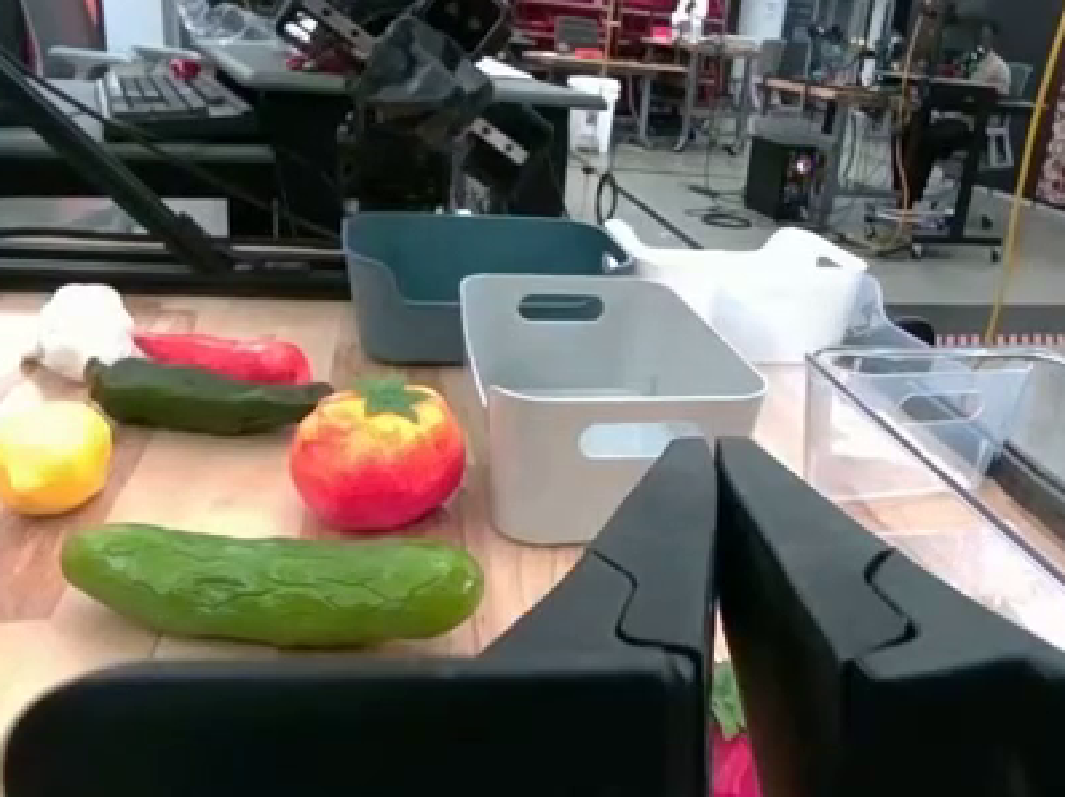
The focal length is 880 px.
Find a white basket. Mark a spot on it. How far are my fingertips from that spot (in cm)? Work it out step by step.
Where the fingertips would meet: at (711, 477), depth ≈ 10.9 cm
White basket: at (568, 410), depth ≈ 38.8 cm
Ahead = object depth − fingertip depth = 38.8 − 10.9 = 27.9 cm
Right of the fingertips ≈ -3.6 cm
Down from the fingertips ≈ 1.8 cm
Distance = √(ahead² + right² + down²) = √(27.9² + (-3.6)² + 1.8²) = 28.2 cm
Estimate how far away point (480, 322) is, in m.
0.561
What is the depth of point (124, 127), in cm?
101.2
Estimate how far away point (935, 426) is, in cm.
49.2
